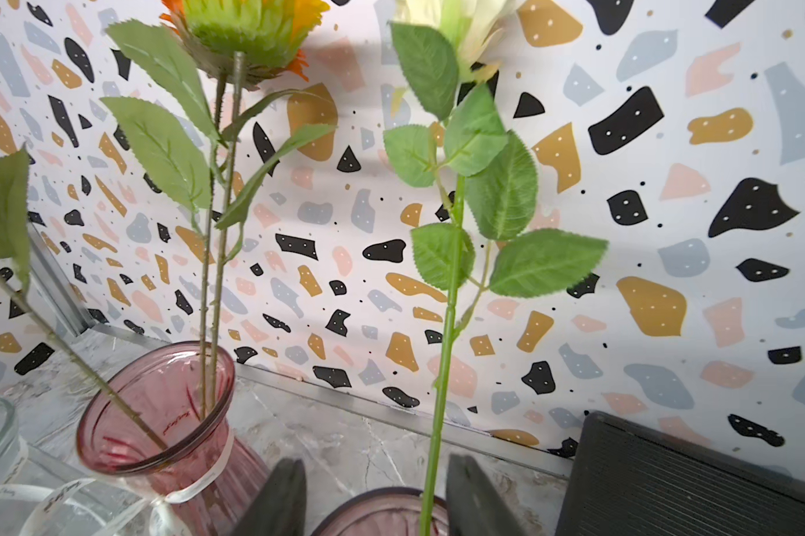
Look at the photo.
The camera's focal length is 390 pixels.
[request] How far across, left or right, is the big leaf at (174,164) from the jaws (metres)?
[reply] Left by 0.151 metres.
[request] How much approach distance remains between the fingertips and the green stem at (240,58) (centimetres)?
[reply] Roughly 18.0 centimetres.
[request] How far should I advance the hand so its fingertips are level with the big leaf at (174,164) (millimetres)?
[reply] Roughly 220 millimetres.
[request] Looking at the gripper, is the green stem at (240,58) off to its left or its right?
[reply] Left.
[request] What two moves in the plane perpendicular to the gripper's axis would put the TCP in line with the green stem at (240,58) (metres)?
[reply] Left by 0.079 metres, up by 0.081 metres.
